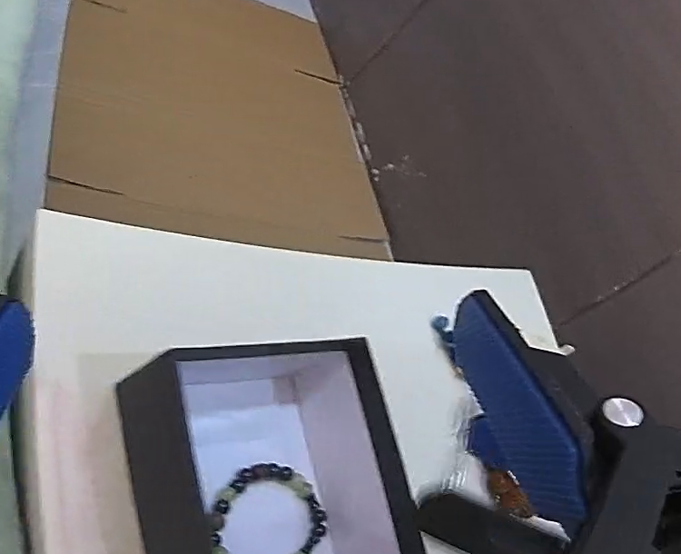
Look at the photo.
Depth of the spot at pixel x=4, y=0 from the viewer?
Relative to the camera, the spot at pixel x=4, y=0 sits at a depth of 11.2in.
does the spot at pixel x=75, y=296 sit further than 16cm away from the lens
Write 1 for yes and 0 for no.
1
